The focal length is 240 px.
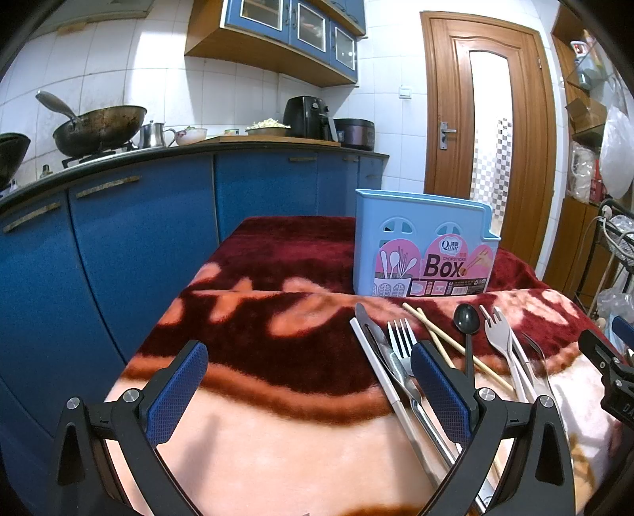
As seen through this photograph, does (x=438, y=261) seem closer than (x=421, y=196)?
Yes

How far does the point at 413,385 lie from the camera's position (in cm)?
14.6

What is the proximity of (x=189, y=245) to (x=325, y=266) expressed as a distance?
41.3 cm

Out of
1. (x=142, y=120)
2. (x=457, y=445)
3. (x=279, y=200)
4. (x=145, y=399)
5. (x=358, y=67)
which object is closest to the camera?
(x=145, y=399)

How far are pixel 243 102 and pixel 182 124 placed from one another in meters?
0.376

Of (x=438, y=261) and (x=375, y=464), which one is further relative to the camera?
(x=438, y=261)

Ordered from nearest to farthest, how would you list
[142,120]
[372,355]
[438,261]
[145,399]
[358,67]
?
[145,399], [372,355], [438,261], [142,120], [358,67]

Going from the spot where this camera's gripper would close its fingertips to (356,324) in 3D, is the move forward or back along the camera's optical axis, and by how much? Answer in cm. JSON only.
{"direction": "forward", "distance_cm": 7.2}

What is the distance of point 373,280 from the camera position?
0.852 feet

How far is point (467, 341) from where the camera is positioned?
170 mm

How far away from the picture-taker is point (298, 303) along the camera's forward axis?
0.242 meters

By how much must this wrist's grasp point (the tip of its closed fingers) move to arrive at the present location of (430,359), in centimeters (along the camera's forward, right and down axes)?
(-3.8, 5.2, 0.3)

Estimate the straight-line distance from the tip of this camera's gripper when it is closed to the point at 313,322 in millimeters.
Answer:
87

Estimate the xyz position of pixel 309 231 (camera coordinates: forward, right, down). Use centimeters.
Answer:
(45.5, -0.5, -7.5)

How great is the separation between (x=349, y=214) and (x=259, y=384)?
45.95 inches

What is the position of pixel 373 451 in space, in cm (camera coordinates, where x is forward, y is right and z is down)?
(10.9, 3.5, 10.2)

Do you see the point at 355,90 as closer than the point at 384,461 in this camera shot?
No

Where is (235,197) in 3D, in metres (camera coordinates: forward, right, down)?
(0.647, -0.216, -0.208)

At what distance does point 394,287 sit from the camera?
26.0 centimetres

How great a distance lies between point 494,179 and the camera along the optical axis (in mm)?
1083

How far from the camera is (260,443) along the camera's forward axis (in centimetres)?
11.4

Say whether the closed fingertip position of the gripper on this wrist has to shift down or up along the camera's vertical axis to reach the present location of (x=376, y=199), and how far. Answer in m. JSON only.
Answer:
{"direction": "up", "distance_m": 0.105}

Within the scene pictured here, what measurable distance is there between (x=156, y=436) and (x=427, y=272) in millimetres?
269

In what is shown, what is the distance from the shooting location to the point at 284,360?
17.6cm

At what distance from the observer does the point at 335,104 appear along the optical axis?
4.801 feet

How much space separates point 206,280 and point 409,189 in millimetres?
1479

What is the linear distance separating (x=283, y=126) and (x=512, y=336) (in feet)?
3.498
